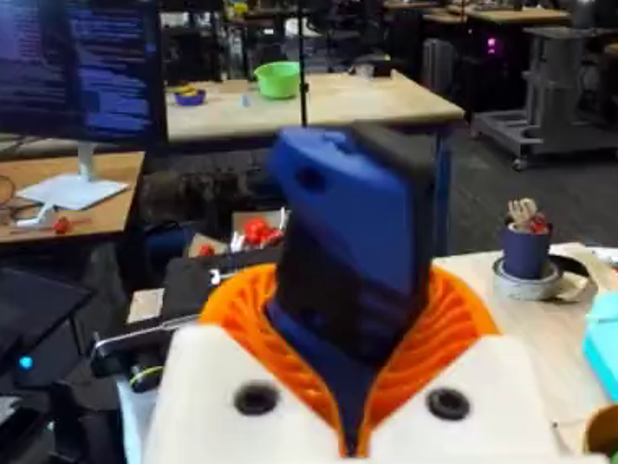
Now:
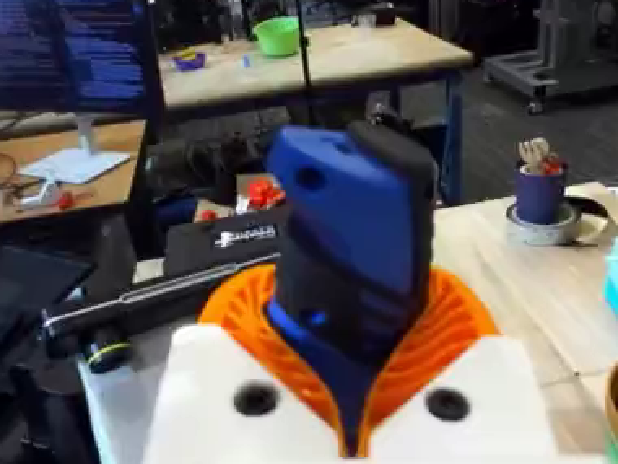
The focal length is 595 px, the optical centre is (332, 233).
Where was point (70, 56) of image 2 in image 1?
[81, 86]
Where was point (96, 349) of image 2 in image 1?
[138, 370]
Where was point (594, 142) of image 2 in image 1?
[576, 201]
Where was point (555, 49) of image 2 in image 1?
[542, 110]
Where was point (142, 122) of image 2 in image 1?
[140, 154]
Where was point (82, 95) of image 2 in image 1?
[88, 124]
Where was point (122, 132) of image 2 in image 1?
[121, 162]
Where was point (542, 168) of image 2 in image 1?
[529, 227]
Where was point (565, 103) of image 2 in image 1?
[549, 162]
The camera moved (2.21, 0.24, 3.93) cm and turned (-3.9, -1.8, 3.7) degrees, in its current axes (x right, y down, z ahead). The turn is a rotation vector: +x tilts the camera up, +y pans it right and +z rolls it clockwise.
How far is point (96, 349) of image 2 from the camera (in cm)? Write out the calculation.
In image 1: (138, 370)
Lens distortion: small
Without the rotation = (138, 370) rotated by (3.9, 1.8, -3.7) degrees = (169, 338)
Disparity in x = 169 - 96 = 73 px
Pixels from centre = 169 - 332 = -163 px
Depth = (focal length × move right - pixels from centre × move ahead) / disparity = (595 × 2.21 - (-163) × 3.93) / 73 = (1314.95 - (-640.59)) / 73 = 1955.54 / 73 = 26.8 cm
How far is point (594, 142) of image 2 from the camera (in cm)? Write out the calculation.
In image 1: (576, 201)
Lens distortion: small
Without the rotation = (576, 201) rotated by (3.9, 1.8, -3.7) degrees = (596, 143)
Disparity in x = 596 - 594 = 2 px, too small to triangulate
Depth by eye ≈ 316.1 cm
